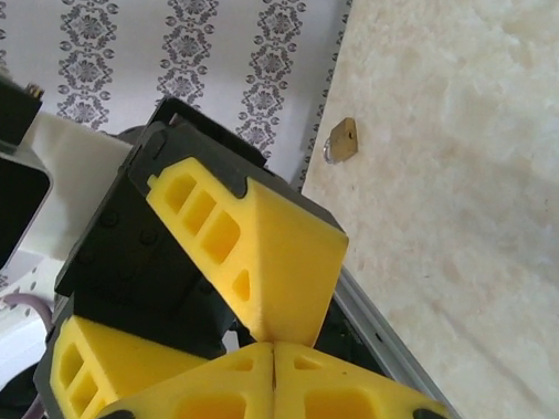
From the viewpoint of this photo, the spot at 153,241 is 6.1in away.
The spot at 14,22 sits 21.4in from the camera.
In camera coordinates, the spot at 488,23 has a depth of 14.8in.
The distance from the spot at 14,22 to the spot at 153,241 is 21.8in.
A string stretched from the spot at 341,238 to the spot at 535,395 would measure 11.5in.
The spot at 218,250 sits 4.2in from the camera.
For the spot at 534,263 versus the spot at 341,238, closer to the camera is the spot at 341,238.
